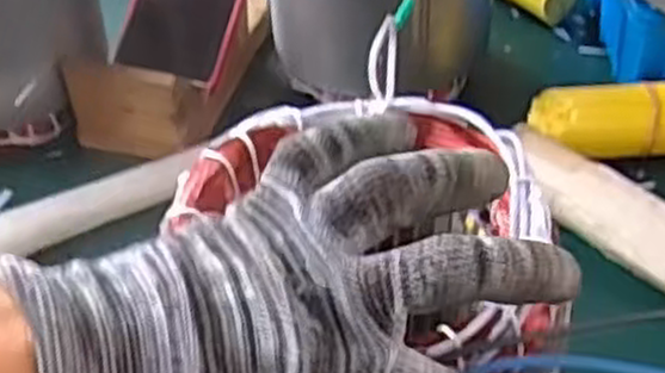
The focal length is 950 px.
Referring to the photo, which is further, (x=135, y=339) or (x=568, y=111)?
(x=568, y=111)

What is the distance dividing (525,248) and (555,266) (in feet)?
0.037

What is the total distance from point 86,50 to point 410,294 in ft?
1.484

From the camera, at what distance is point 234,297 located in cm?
27.4

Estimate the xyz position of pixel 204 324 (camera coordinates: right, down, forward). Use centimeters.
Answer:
(-3.6, 3.9, 26.6)

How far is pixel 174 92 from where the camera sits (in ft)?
1.943

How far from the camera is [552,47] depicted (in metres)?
0.724

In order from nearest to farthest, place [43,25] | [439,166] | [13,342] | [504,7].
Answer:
[13,342]
[439,166]
[43,25]
[504,7]

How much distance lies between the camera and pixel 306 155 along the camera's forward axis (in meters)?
0.294

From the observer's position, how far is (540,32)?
0.733 metres

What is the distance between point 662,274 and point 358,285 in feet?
0.962

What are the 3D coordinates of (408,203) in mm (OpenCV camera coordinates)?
(22, 5, 279)

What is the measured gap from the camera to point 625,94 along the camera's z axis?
0.601 metres

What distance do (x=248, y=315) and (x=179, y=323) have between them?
0.020 m

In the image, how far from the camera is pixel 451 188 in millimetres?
285

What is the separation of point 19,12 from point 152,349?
38.9 centimetres

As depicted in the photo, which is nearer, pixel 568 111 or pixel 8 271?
pixel 8 271

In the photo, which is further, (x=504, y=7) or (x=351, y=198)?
(x=504, y=7)

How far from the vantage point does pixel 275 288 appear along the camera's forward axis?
27.1 centimetres

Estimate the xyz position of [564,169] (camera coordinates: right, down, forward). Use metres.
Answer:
(0.136, -0.010, 0.558)

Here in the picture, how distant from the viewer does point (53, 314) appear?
0.256m

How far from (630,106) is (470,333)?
34.4 cm

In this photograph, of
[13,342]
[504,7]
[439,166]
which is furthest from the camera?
[504,7]
